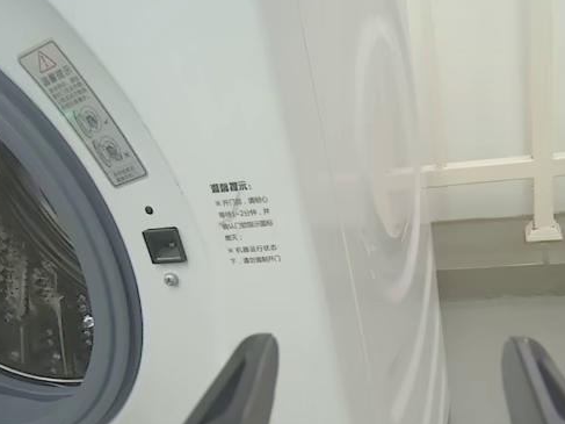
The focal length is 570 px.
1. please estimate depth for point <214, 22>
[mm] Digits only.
278
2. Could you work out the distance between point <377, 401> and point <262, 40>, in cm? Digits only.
24.3
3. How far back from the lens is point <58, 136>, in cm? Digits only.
35.5
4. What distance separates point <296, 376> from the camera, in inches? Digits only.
13.1
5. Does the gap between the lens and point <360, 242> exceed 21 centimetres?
Yes
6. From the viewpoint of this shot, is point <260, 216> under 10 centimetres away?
No
